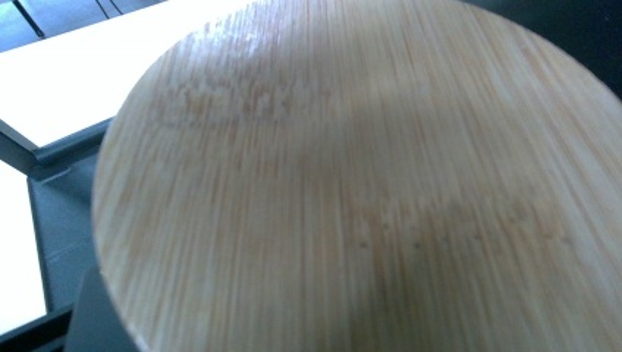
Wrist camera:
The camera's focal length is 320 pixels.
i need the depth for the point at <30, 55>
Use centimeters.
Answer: 20.0 cm
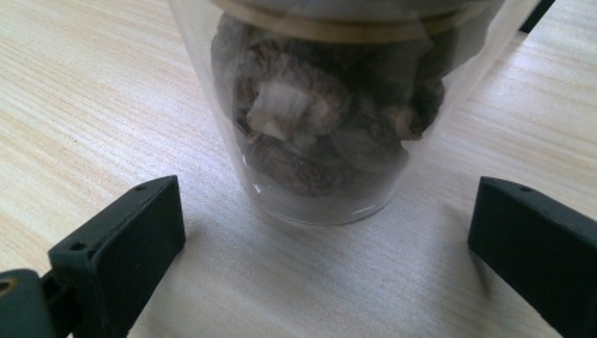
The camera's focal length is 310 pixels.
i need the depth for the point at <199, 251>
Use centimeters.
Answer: 9.6 cm
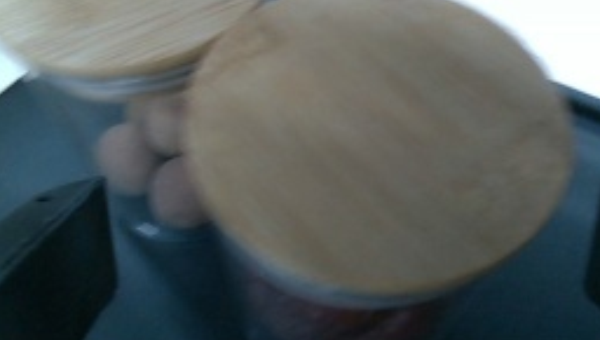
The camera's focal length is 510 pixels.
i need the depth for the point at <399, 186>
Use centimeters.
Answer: 8.1 cm
